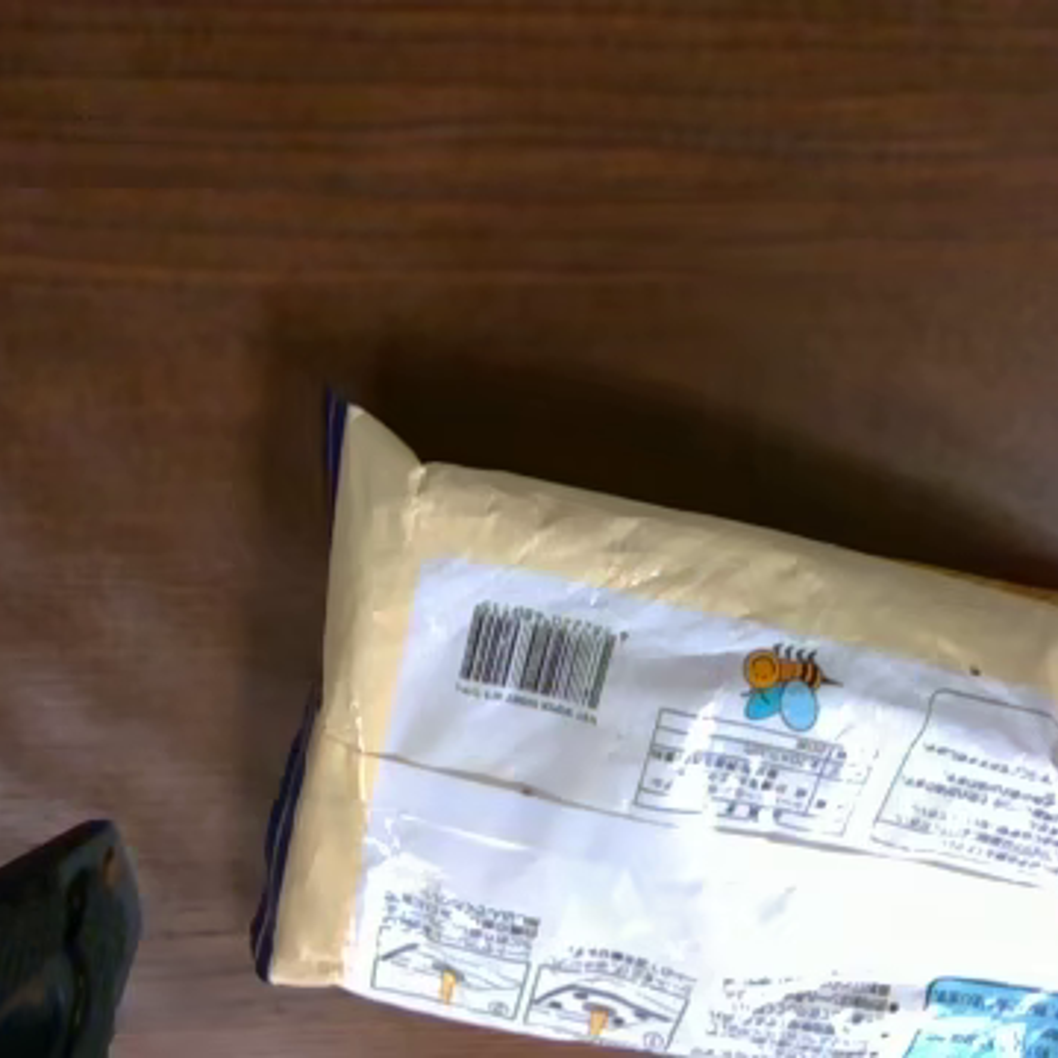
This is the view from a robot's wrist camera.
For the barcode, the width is 14mm.
